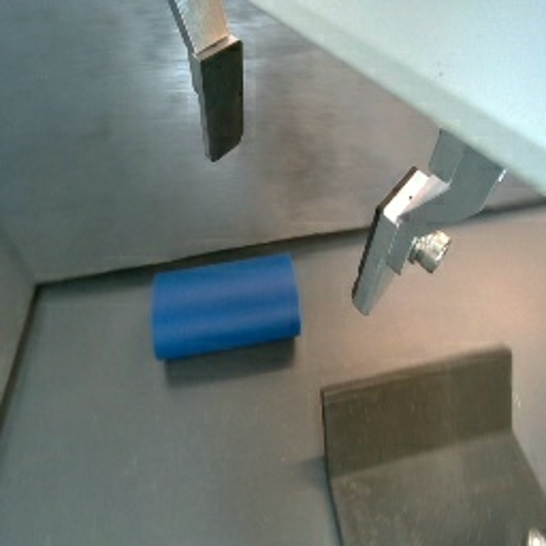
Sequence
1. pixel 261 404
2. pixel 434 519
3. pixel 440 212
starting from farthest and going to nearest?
pixel 261 404, pixel 434 519, pixel 440 212

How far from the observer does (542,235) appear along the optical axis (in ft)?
0.996

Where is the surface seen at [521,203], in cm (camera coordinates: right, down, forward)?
(24.7, -5.2, 32.0)

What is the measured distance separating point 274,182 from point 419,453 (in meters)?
0.185

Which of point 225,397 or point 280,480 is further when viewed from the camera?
point 225,397

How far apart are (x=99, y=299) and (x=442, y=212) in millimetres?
257

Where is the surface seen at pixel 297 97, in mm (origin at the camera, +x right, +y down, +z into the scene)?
(27, -115, 285)

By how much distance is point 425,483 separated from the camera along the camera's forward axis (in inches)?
7.59

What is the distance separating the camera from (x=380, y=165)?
297mm

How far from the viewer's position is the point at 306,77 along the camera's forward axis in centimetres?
28.5

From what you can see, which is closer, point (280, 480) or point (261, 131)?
point (280, 480)

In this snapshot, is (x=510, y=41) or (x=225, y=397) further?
(x=225, y=397)

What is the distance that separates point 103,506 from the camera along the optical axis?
194 mm

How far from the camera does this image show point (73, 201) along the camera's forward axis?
10.50 inches

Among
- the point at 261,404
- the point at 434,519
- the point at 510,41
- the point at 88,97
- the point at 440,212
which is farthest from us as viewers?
the point at 88,97

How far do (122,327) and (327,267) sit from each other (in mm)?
169

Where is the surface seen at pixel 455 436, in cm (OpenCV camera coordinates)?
(11.6, 7.4, 20.3)

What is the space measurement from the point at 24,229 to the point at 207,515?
21.8 centimetres

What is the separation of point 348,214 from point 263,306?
0.116 meters

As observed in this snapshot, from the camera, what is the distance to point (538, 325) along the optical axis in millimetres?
255

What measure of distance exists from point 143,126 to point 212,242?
0.089 m

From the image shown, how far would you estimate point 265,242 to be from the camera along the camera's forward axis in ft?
0.941

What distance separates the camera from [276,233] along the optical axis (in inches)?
11.32
